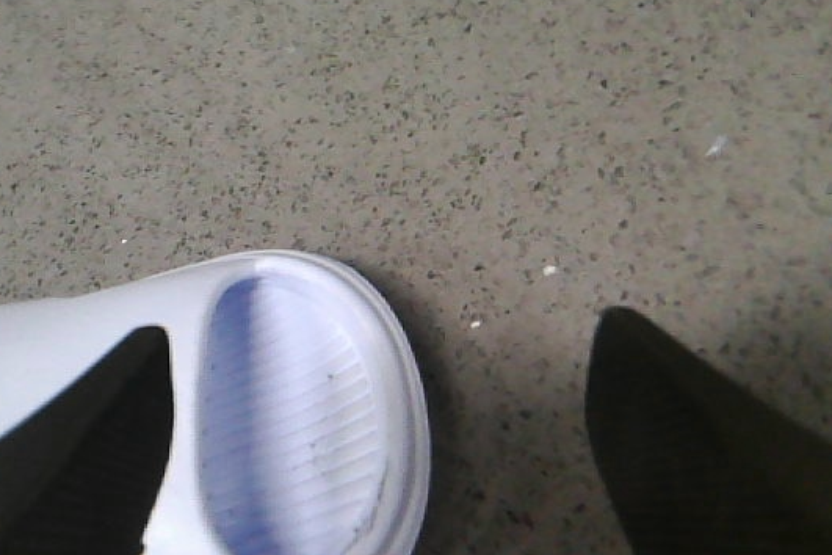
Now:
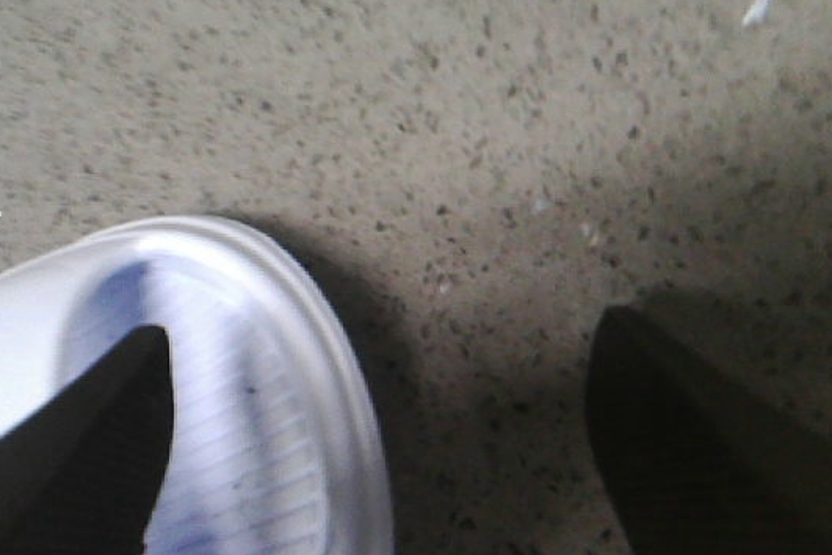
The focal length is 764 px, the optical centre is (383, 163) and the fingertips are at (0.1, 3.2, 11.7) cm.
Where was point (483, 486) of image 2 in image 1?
[492, 469]
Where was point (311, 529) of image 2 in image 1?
[369, 469]
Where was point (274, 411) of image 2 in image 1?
[347, 390]
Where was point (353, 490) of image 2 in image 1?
[406, 442]
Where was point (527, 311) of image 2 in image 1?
[535, 344]
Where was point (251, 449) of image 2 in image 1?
[326, 418]
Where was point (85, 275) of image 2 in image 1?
[219, 281]
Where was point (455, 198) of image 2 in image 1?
[489, 259]
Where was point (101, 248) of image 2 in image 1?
[229, 264]
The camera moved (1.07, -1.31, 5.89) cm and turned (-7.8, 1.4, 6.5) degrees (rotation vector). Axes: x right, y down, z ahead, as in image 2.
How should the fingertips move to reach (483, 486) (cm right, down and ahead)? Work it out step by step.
Match in image 1: (492, 469)
Lens distortion: small
With the camera's turn undone = (492, 469) rotated by (7.8, -1.4, -6.5) degrees = (495, 341)
Parallax in y = 341 − 486 = -145 px
Pixels from centre = 341 − 163 = 178 px
Depth = (focal length × move down − pixels from centre × move ahead) ÷ parallax = (764 × (-1.31) − 178 × 5.89) ÷ (-145) = (-1000.84 − 1048.42) ÷ (-145) = -2049.26 ÷ (-145) = 14.1 cm
Right of the camera = (x − centre x) × depth ÷ focal length = (483 − 383) × 14.1 ÷ 764 = 1.8 cm
Down from the camera = (y − centre y) × depth ÷ focal length = (486 − 163) × 14.1 ÷ 764 = 6.0 cm
From the fingertips = (right, down, depth) − fingertips = (1.8, 6.0, 14.1) − (0.1, 3.2, 11.7) = (1.7, 2.8, 2.4) cm
Would the fingertips close on that exact spot? no
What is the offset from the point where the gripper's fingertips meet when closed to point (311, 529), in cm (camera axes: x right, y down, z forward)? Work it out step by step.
Match in image 1: (369, 469)
Lens distortion: small
With the camera's turn undone = (369, 469) rotated by (7.8, -1.4, -6.5) degrees = (379, 355)
Parallax in y = 355 − 529 = -174 px
Pixels from centre = 355 − 163 = 192 px
Depth = (focal length × move down − pixels from centre × move ahead) ÷ parallax = (764 × (-1.31) − 192 × 5.89) ÷ (-174) = (-1000.84 − 1130.88) ÷ (-174) = -2131.72 ÷ (-174) = 12.3 cm
Right of the camera = (x − centre x) × depth ÷ focal length = (311 − 383) × 12.3 ÷ 764 = -1.2 cm
Down from the camera = (y − centre y) × depth ÷ focal length = (529 − 163) × 12.3 ÷ 764 = 5.9 cm
From the fingertips = (right, down, depth) − fingertips = (-1.2, 5.9, 12.3) − (0.1, 3.2, 11.7) = (-1.3, 2.7, 0.6) cm
Would the fingertips close on that exact spot? no
